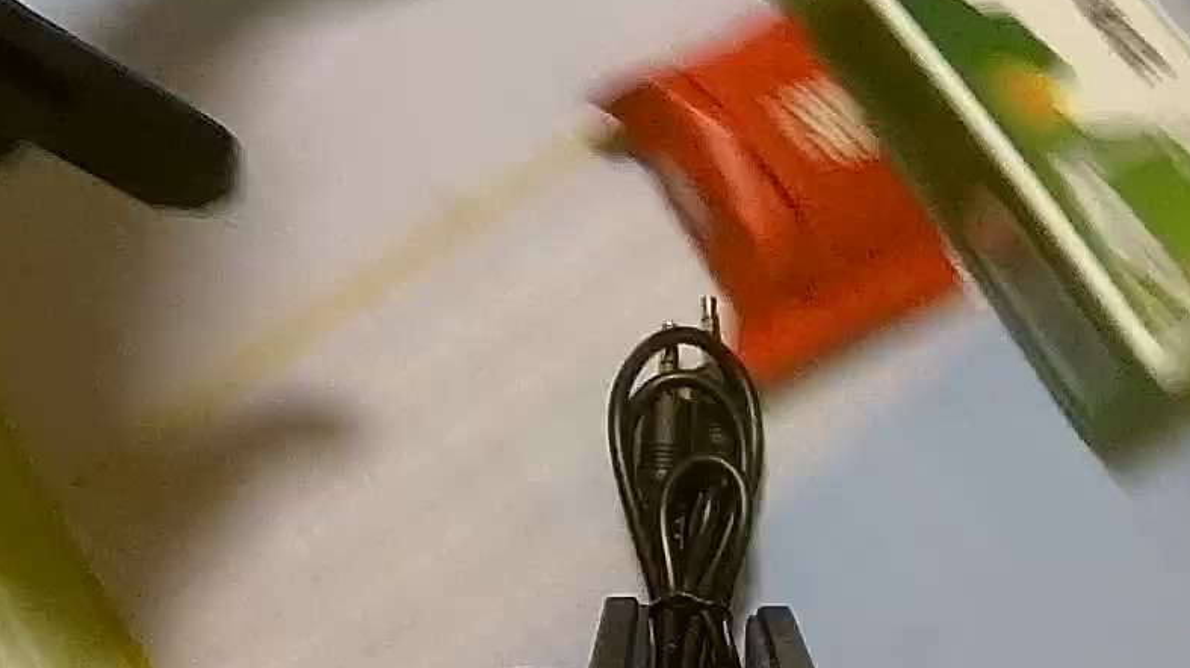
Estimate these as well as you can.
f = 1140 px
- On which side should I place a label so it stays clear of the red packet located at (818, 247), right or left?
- left
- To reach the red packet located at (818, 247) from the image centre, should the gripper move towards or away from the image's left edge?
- away from
